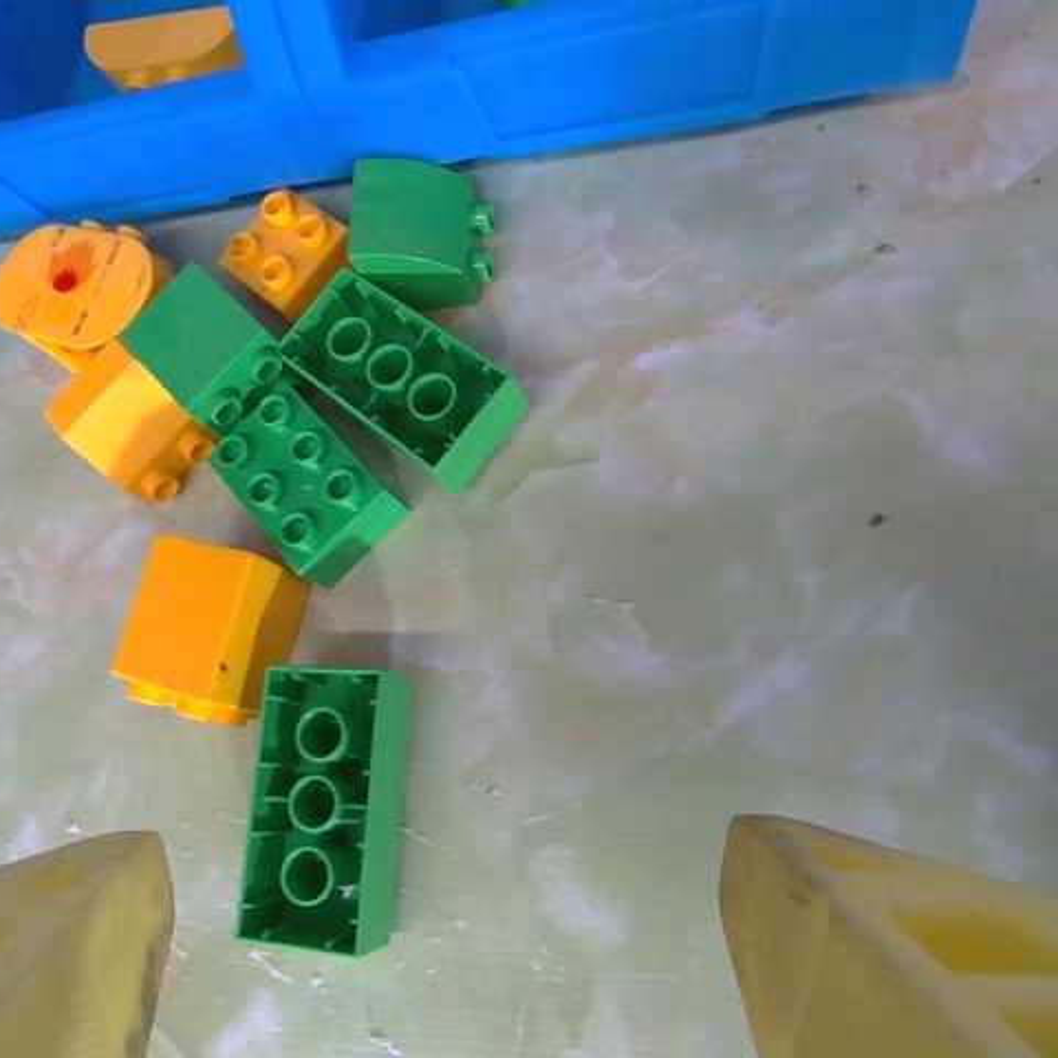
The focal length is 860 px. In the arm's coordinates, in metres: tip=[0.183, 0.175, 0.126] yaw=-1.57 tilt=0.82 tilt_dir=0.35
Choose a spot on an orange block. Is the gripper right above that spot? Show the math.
Orange block: pixel (208, 629)
Where the gripper would land: (619, 836)
Gap right in the image: about -0.090 m
Gap up in the image: about 0.050 m
Image right, in the arm's axes = (cos(yaw), sin(yaw)) = (cos(-1.57), sin(-1.57)) = (0.001, -1.000)
Image up, in the arm's axes = (-sin(yaw), cos(yaw)) = (1.000, 0.001)
Move = gap right * image right + gap up * image up = -0.090 * (0.001, -1.000) + 0.050 * (1.000, 0.001) = (0.050, 0.090) m
New position = tip + move = (0.183, 0.175) + (0.050, 0.090) = (0.233, 0.265) m
Distance to move = sqrt(0.050^2 + 0.090^2) = 0.103 m
Lined up (within 0.02 m)? 0.103 >= 0.02, so no
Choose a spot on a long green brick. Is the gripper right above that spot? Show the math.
Long green brick: pixel (322, 807)
Where the gripper would land: (619, 836)
Gap right in the image: about -0.068 m
Gap up in the image: about 0.008 m
Image right, in the arm's axes = (cos(yaw), sin(yaw)) = (cos(-1.57), sin(-1.57)) = (0.001, -1.000)
Image up, in the arm's axes = (-sin(yaw), cos(yaw)) = (1.000, 0.001)
Move = gap right * image right + gap up * image up = -0.068 * (0.001, -1.000) + 0.008 * (1.000, 0.001) = (0.008, 0.068) m
New position = tip + move = (0.183, 0.175) + (0.008, 0.068) = (0.191, 0.243) m
Distance to move = sqrt(0.008^2 + 0.068^2) = 0.068 m
Lined up (within 0.02 m)? 0.068 >= 0.02, so no
